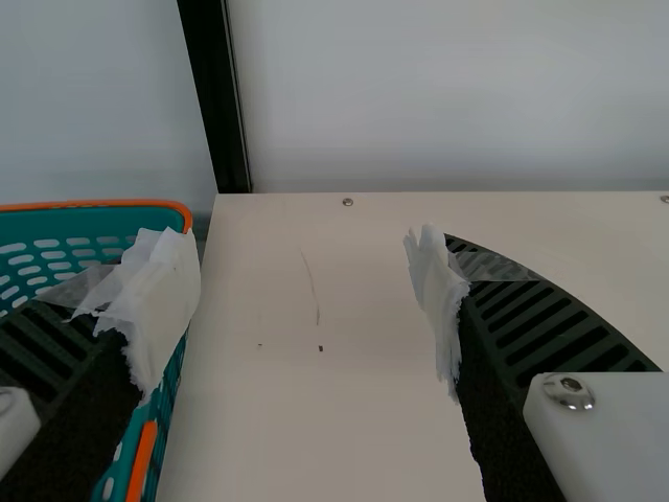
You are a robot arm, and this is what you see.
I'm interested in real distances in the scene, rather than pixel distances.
What's the distance between the spot at pixel (406,212) and the spot at pixel (26,211)?

17.2 inches

Next, the distance between the spot at pixel (326,146) and the spot at pixel (33,244).

14.7 inches

Measure how far the spot at pixel (314,345) and the spot at pixel (309,238) are from each other.

5.5 inches

